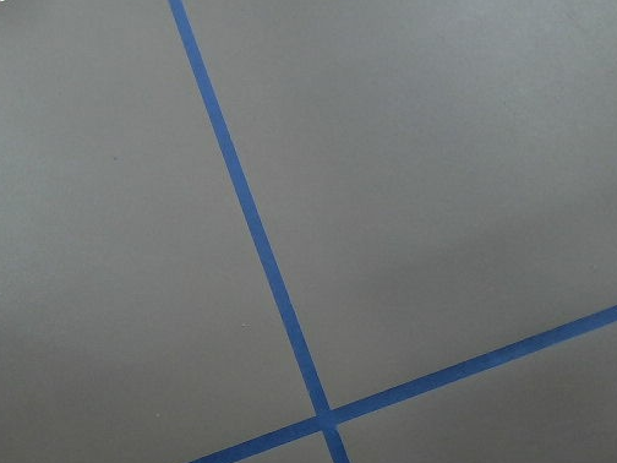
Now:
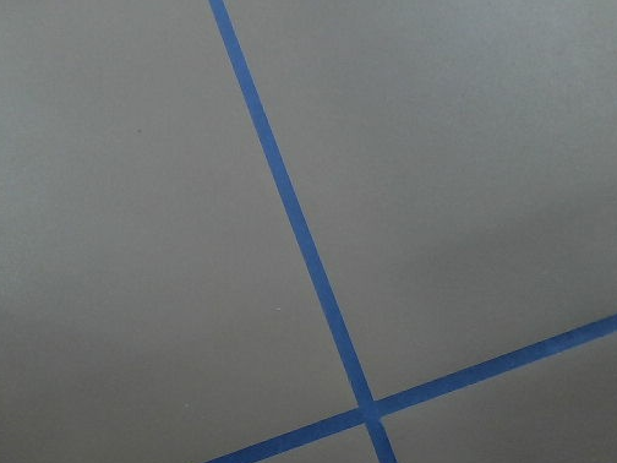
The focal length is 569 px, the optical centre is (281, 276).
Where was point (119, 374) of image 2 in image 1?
[96, 386]
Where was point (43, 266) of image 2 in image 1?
[26, 285]
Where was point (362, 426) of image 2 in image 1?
[320, 434]
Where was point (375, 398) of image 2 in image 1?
[331, 407]
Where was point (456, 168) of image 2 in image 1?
[408, 192]
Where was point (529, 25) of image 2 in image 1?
[479, 56]
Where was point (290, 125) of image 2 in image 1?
[256, 152]
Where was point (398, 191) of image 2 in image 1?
[355, 214]
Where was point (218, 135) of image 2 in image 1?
[188, 162]
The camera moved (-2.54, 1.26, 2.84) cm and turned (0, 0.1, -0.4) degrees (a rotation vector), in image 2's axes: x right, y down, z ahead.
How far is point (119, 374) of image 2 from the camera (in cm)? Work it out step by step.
In image 1: (96, 386)
Lens distortion: small
Without the rotation = (96, 386) rotated by (0, -0.1, 0.4) degrees = (94, 385)
Parallax in x = 94 - 119 = -25 px
Pixels from centre = 94 - 281 = -187 px
Depth = (focal length · move right - pixels from centre · move ahead) / parallax = (569 · (-2.54) - (-187) · 2.84) / (-25) = (-1445.26 - (-531.08)) / (-25) = -914.18 / (-25) = 36.6 cm
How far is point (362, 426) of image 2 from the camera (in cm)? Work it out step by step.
In image 1: (320, 434)
Lens distortion: small
Without the rotation = (320, 434) rotated by (0, -0.1, 0.4) degrees = (318, 434)
Parallax in x = 318 - 362 = -44 px
Pixels from centre = 318 - 281 = 37 px
Depth = (focal length · move right - pixels from centre · move ahead) / parallax = (569 · (-2.54) - 37 · 2.84) / (-44) = (-1445.26 - 105.08) / (-44) = -1550.34 / (-44) = 35.2 cm
